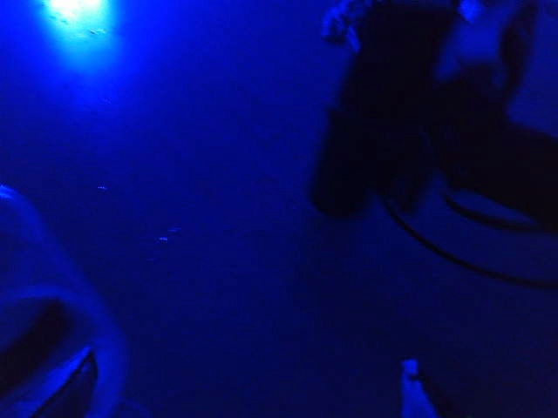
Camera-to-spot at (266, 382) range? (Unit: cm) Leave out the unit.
30.8
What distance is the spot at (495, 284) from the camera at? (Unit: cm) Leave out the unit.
39.0
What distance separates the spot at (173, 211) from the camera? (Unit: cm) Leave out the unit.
41.9
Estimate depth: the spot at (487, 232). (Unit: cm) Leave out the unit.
43.6
